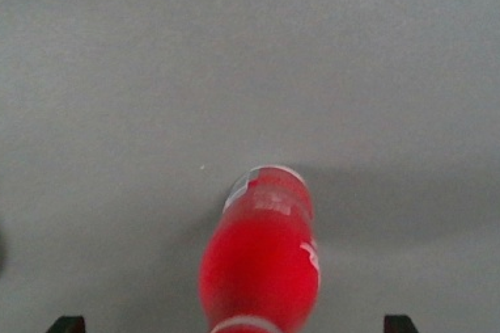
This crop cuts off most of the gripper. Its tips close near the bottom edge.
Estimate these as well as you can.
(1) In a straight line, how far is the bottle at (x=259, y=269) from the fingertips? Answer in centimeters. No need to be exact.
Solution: 3 centimeters
